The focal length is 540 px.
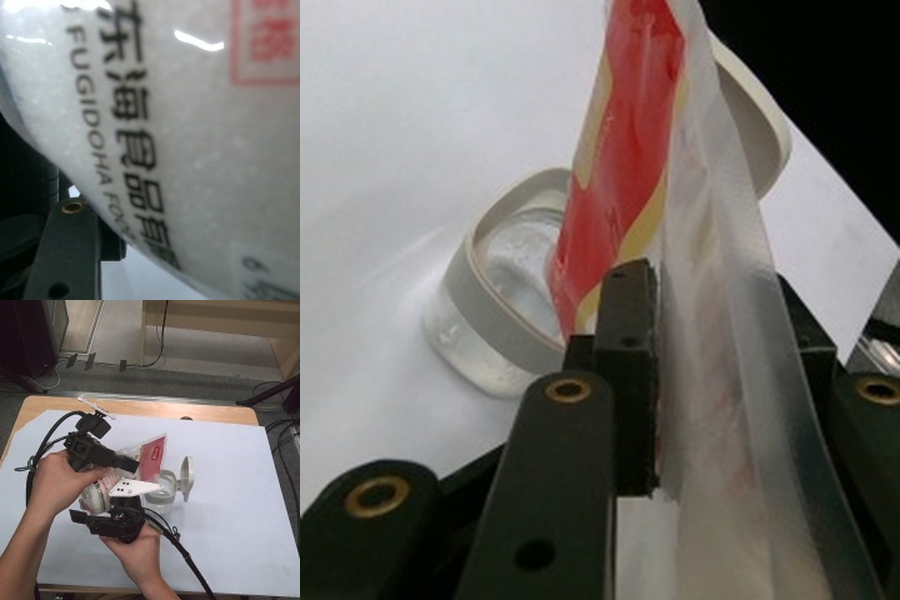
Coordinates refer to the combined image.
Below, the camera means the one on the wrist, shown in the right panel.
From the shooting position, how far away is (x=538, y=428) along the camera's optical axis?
0.07 meters

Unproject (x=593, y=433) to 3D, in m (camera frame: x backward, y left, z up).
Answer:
(-0.067, 0.001, -0.016)

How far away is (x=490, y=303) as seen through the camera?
20.7 centimetres

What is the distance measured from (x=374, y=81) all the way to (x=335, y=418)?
0.19 meters

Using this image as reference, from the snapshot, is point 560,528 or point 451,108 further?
point 451,108

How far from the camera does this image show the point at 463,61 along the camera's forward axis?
0.35 m

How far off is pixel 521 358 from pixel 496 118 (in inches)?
7.50

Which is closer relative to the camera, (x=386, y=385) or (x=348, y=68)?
(x=386, y=385)

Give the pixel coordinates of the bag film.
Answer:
[718, 251]

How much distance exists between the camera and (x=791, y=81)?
112.5cm

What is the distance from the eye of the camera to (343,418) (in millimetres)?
260

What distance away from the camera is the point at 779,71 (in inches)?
44.63

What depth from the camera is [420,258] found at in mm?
301

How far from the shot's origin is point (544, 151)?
14.10 inches

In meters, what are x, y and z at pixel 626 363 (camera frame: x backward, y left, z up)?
(-0.081, -0.004, -0.010)

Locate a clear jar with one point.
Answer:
(508, 286)

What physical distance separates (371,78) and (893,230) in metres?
1.15
